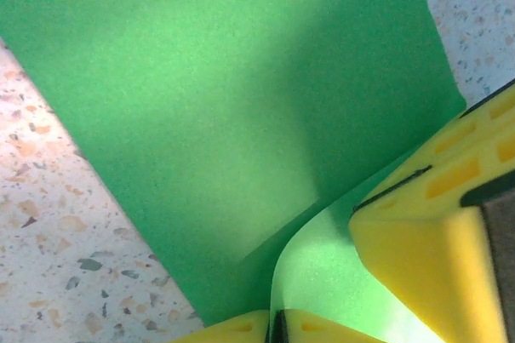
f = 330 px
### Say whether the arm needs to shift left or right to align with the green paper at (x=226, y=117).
Left.

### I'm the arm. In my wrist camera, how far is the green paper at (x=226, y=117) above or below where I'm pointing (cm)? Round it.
Up by 5 cm.

